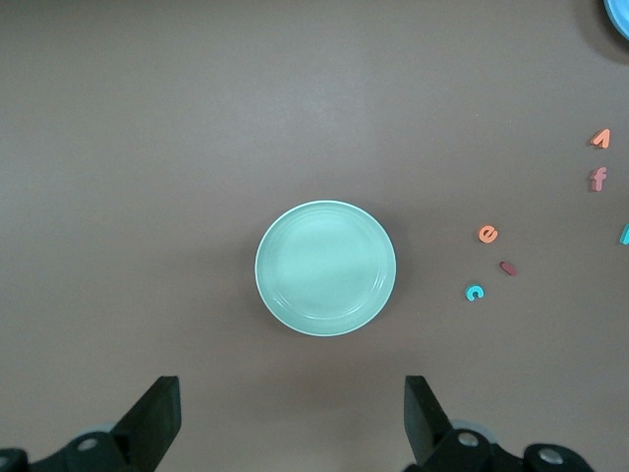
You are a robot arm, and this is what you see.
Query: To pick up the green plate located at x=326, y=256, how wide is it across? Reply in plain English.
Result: The green plate located at x=326, y=256 has a width of 196 millimeters.
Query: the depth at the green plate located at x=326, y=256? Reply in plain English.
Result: The green plate located at x=326, y=256 appears at a camera distance of 552 millimeters.
